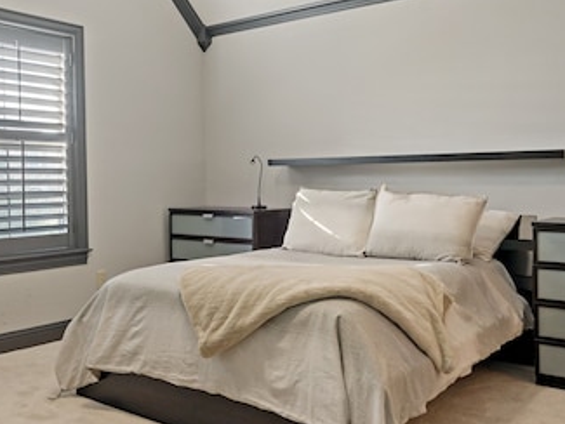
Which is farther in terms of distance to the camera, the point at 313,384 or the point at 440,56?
the point at 440,56

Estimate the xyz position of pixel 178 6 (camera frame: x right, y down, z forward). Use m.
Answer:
(-0.87, -1.73, 5.13)

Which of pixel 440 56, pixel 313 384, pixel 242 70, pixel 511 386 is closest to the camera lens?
pixel 313 384

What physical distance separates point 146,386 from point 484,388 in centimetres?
174

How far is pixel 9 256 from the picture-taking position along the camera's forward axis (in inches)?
153

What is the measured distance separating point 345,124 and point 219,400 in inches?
103

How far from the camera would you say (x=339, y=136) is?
185 inches

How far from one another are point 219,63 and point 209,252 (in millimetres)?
1650

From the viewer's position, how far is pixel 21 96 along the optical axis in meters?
3.95

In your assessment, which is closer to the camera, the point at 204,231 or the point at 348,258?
the point at 348,258

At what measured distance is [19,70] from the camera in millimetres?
3938

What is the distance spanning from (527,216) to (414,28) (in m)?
1.42

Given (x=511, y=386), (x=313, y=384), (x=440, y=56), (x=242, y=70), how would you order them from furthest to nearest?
(x=242, y=70) → (x=440, y=56) → (x=511, y=386) → (x=313, y=384)

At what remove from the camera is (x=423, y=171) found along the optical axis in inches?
171

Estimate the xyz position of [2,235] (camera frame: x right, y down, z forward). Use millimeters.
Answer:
(-1804, 154, 3859)

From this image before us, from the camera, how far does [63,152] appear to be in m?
4.24

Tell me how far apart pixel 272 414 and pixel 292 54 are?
3.16 m

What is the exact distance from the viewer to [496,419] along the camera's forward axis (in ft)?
9.72

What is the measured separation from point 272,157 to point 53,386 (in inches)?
101

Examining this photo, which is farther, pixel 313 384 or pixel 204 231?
pixel 204 231

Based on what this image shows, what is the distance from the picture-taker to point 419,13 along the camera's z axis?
4295mm

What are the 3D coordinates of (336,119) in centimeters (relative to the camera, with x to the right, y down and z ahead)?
(38, -69, 470)

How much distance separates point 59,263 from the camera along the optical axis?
166 inches
